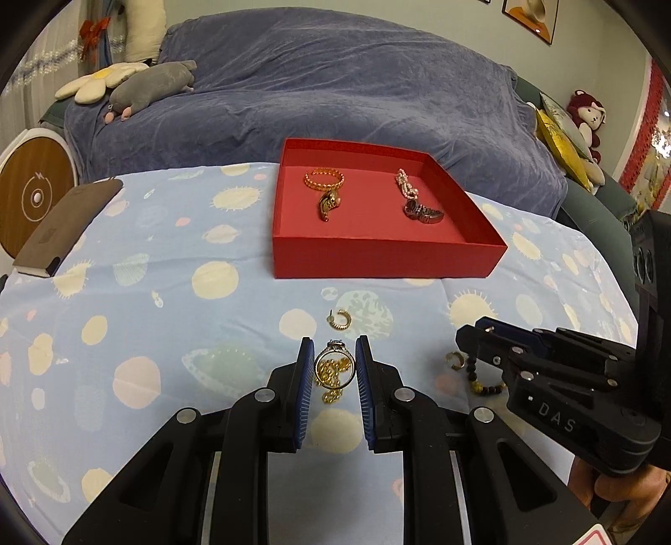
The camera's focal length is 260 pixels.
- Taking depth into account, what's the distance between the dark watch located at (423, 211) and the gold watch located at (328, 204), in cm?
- 12.6 cm
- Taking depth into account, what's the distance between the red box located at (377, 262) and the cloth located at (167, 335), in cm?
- 19.1 cm
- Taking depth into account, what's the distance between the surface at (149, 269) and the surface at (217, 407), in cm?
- 15.7 cm
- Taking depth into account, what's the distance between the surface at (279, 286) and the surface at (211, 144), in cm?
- 72.3 cm
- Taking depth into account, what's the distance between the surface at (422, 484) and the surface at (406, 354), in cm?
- 16.1 cm
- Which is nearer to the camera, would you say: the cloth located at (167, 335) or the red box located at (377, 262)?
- The cloth sits closer.
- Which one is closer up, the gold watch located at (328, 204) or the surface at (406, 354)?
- The surface at (406, 354) is the nearer one.
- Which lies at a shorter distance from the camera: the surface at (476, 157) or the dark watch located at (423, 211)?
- It's the dark watch located at (423, 211).
